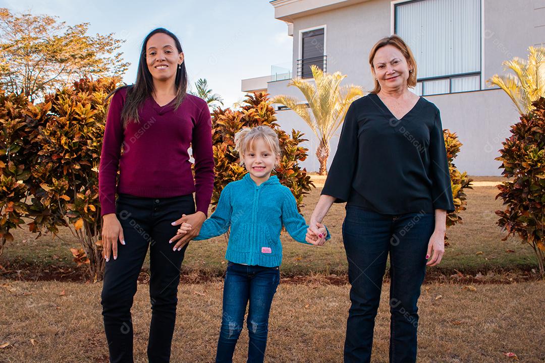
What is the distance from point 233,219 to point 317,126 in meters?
17.3

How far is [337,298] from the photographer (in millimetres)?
4711

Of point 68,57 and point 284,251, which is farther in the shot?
point 68,57

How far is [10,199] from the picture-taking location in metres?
4.95

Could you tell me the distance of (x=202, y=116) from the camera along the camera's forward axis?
2.84m

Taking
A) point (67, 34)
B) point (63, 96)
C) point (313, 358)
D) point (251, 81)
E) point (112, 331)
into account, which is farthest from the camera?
point (251, 81)

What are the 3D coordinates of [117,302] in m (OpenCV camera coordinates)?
(-0.84, 0.66, 2.48)

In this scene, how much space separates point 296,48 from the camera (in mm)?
24766

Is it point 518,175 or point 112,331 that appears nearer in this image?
point 112,331

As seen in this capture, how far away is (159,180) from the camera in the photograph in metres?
2.57

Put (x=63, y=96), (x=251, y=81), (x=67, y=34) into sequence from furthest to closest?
(x=251, y=81), (x=67, y=34), (x=63, y=96)

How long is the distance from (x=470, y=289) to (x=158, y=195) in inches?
153

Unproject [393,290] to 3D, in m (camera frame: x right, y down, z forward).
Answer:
(0.69, 0.62, 2.59)

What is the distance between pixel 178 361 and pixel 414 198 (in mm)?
2040

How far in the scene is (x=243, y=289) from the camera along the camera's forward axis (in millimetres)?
2785

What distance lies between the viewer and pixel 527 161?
526cm

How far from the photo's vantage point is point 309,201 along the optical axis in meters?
11.8

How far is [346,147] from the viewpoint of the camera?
2.65 m

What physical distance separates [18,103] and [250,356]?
13.6ft

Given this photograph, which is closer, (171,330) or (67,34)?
(171,330)

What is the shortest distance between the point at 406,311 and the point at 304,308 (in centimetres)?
202

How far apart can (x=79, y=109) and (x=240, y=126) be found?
1768mm

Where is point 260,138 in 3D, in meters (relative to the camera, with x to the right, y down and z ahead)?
(-0.08, -0.27, 2.90)
